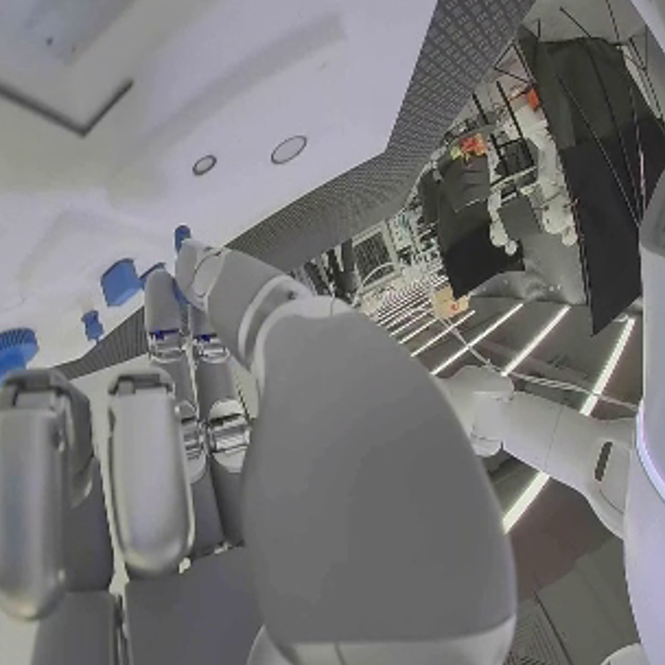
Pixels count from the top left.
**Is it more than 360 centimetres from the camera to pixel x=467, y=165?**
Nope.

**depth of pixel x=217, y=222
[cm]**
19.5

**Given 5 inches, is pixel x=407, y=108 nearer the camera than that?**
Nope.

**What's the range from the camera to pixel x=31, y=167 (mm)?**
59

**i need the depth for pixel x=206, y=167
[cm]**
12.7

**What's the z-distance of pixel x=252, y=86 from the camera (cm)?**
9.7

